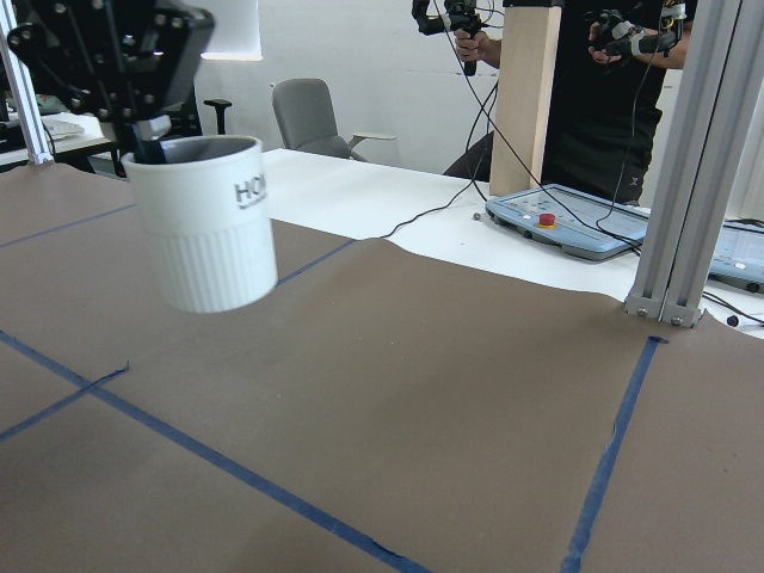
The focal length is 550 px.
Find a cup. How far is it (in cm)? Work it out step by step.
Pixel: (203, 209)
Edge pixels: (146, 231), (268, 216)
Span in the image = √((268 − 146)² + (231 − 216)²) = 123 px
Actual span ≈ 6.9 cm
Distance from the camera = focal length × actual span ÷ span in the image = 550 × 6.9 ÷ 123 = 30.9 cm
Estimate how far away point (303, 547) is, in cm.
34.1
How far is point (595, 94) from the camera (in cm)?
138.9
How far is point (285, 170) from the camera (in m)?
1.485
